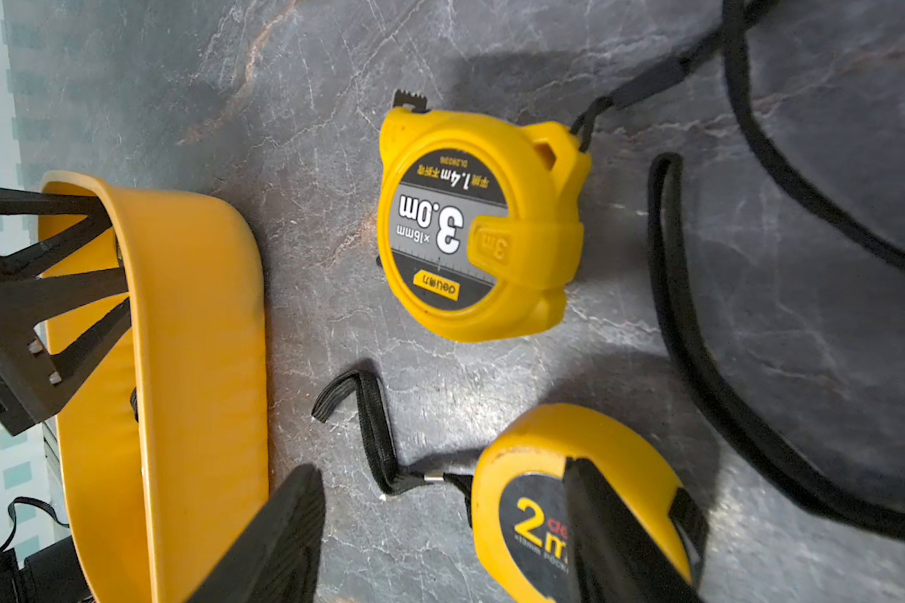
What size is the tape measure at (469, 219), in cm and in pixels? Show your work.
True size ≈ 5.9 cm
Endpoints: (377, 211), (582, 231)
Apparent size = sqrt((582 - 377)^2 + (231 - 211)^2) = 206 px
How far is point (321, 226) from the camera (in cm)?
20.2
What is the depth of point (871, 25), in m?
0.09
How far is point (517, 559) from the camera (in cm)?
12.1
